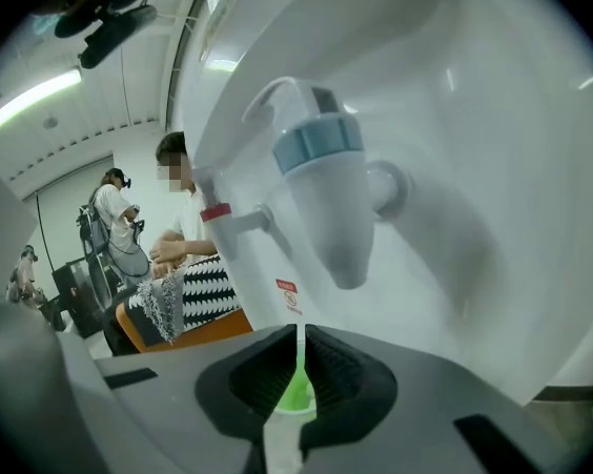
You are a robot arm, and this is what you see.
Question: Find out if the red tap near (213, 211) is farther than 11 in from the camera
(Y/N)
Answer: N

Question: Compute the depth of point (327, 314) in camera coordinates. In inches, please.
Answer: about 5 in

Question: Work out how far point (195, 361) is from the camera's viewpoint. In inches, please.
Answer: about 2 in

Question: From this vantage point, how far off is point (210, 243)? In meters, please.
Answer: about 0.57 m

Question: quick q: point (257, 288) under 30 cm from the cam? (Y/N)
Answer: Y

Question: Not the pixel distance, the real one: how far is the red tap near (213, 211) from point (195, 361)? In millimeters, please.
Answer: about 97 mm

